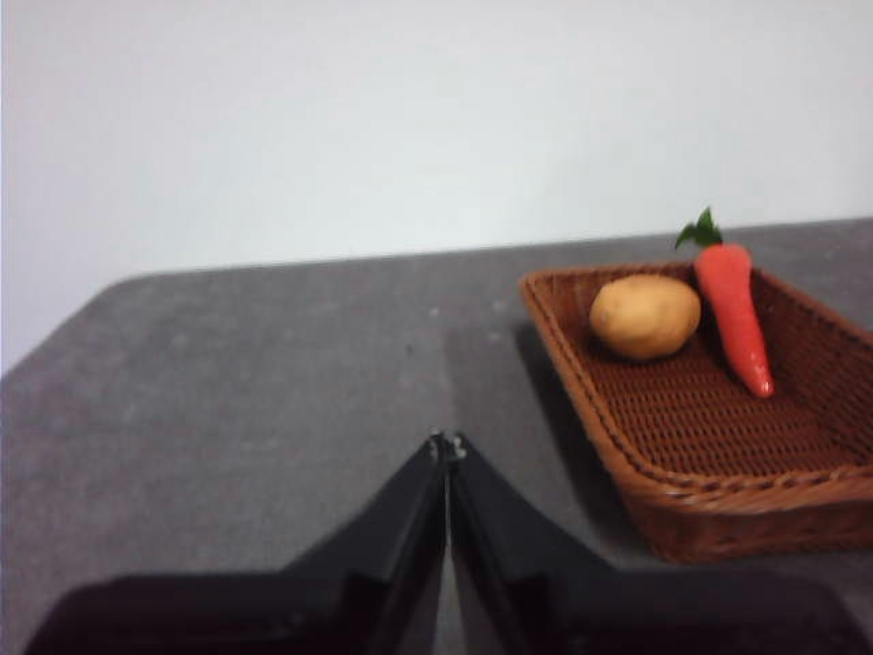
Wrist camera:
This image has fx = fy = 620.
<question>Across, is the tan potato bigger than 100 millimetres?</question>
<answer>nope</answer>
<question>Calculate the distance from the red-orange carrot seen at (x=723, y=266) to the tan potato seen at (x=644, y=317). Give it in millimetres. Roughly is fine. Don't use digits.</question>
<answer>ninety-two millimetres</answer>
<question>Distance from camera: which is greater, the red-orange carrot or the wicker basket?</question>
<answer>the red-orange carrot</answer>
